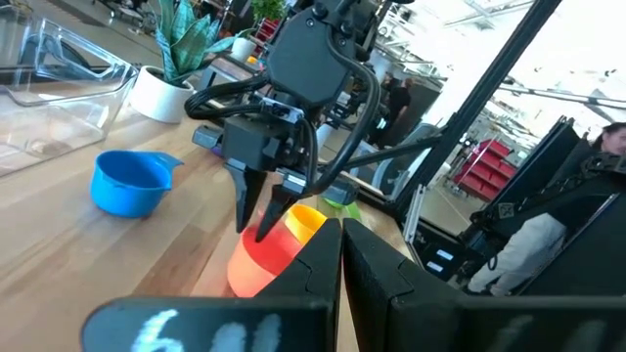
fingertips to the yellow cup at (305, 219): 39.1 cm
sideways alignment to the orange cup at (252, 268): left by 7.0 cm
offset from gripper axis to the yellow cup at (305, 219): left by 2.7 cm; down by 17.4 cm
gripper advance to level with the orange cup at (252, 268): 15.7 cm
